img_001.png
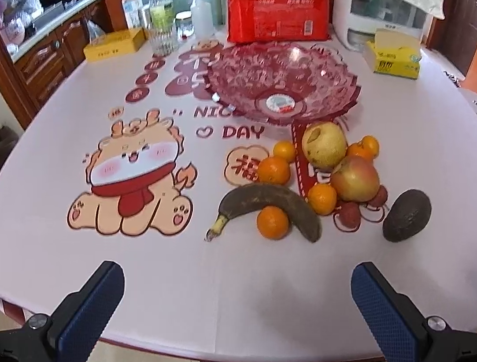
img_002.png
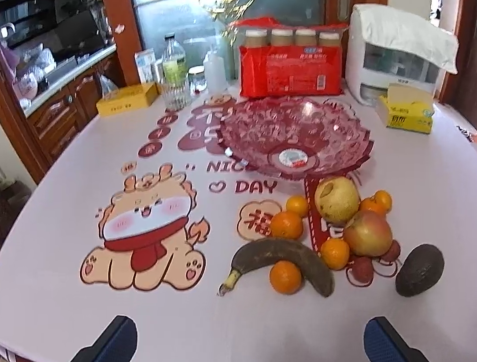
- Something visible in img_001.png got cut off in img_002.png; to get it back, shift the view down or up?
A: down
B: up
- A
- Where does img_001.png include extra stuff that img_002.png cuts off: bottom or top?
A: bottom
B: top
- A
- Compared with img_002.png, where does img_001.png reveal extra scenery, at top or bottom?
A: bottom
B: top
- A
